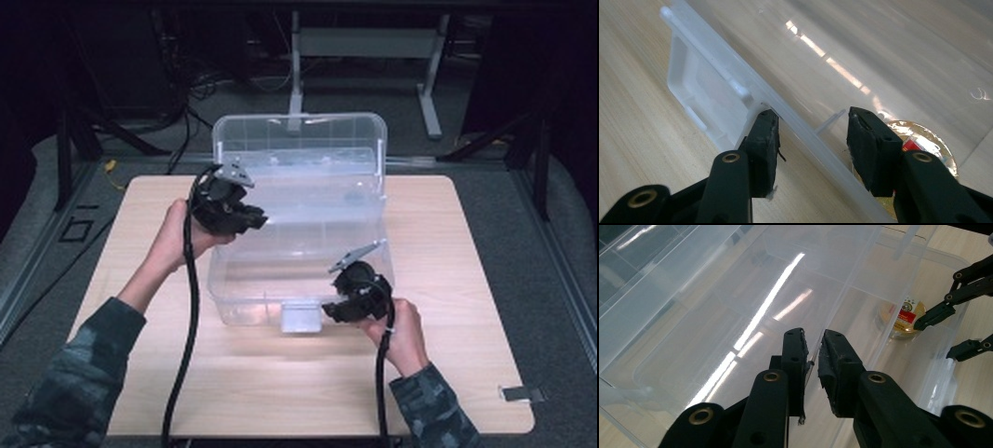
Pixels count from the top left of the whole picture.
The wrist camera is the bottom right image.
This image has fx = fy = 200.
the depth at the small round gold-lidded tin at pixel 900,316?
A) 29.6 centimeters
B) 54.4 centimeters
A
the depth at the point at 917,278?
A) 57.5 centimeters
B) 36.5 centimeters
B
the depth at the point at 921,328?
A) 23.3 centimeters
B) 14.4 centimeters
A
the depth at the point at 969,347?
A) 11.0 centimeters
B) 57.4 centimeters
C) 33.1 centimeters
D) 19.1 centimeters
D
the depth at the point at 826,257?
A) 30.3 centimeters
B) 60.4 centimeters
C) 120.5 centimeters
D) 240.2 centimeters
A
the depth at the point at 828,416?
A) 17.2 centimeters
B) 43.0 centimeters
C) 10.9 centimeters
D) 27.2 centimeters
D
